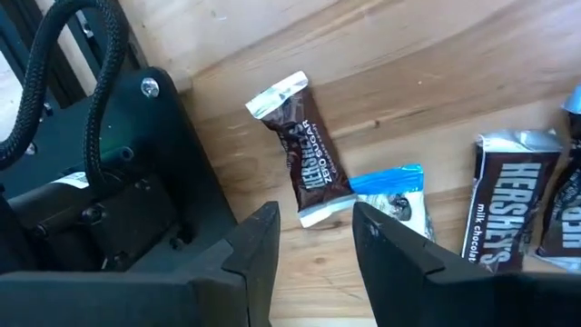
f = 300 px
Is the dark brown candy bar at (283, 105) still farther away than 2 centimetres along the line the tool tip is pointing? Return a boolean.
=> True
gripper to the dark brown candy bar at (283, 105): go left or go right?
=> For the dark brown candy bar at (283, 105), it's left.
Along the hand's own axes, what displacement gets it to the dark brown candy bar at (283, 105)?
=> In the end effector's own frame, reaching the dark brown candy bar at (283, 105) takes a move of 1.4 centimetres left, 3.4 centimetres up and 4.6 centimetres forward.
